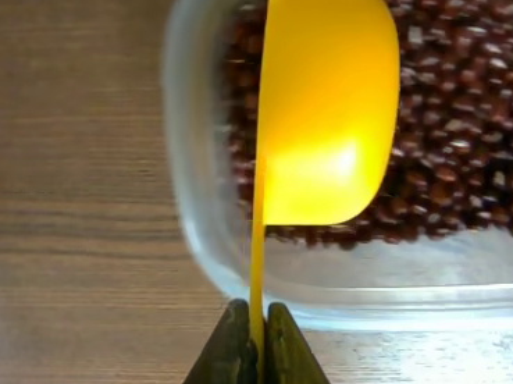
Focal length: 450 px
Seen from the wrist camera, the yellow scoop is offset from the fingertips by fifteen millimetres right.
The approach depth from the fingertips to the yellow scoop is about thirty-two millimetres.
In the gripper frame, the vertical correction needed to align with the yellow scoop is forty-seven millimetres up.
